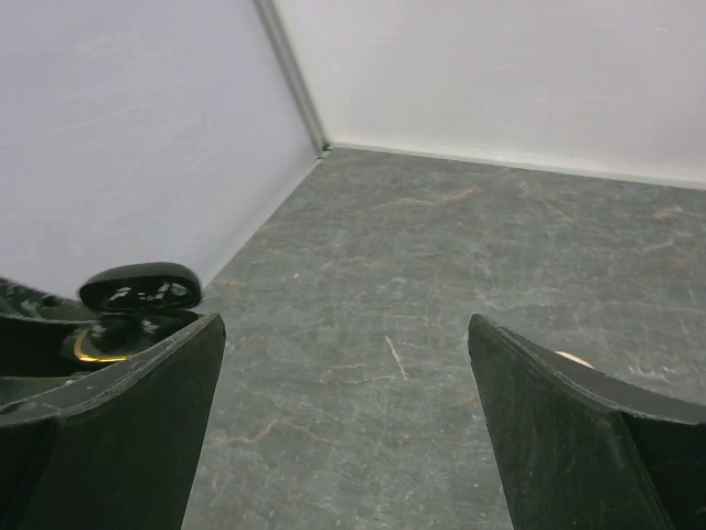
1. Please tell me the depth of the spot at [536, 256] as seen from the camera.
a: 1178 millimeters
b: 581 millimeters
b
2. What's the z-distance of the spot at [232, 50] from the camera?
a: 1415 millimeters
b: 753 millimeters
b
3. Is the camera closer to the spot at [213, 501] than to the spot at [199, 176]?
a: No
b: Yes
b
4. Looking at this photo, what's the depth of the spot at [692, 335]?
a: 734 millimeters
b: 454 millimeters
b
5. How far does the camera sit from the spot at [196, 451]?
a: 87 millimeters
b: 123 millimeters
b
